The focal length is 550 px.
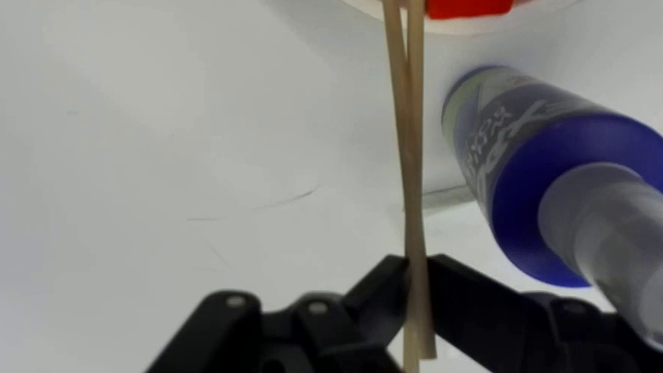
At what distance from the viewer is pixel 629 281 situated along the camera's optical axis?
0.118m

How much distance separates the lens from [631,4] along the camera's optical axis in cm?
25.9

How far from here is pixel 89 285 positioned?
38.1 centimetres

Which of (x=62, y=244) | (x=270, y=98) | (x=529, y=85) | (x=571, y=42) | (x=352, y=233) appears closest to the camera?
(x=529, y=85)

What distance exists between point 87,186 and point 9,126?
55mm

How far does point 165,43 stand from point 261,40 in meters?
0.051

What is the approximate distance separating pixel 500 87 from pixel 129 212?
0.766 ft

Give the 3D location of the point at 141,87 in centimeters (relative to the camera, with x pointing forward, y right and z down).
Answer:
(30.1, -10.4, -5.4)

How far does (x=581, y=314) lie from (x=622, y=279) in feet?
0.039

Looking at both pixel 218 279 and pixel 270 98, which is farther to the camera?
pixel 218 279

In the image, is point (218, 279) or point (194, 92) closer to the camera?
point (194, 92)

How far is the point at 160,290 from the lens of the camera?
1.232 ft

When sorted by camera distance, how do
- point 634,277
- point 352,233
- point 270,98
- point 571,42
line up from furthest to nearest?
point 352,233 > point 270,98 > point 571,42 > point 634,277

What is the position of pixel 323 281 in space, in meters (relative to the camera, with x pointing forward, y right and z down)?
(0.357, -0.005, 0.063)

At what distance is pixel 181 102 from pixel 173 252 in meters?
0.107

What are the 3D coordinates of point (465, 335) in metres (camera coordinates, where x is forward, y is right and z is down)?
(0.149, 0.036, 0.041)

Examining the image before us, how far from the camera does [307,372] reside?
4.75 inches

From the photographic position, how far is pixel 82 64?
0.978 feet

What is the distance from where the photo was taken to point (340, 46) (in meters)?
0.281

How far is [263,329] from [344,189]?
19.9 cm

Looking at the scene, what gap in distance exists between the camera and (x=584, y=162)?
17.5 cm

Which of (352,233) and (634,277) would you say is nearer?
(634,277)

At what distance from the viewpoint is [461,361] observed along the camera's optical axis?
0.382m
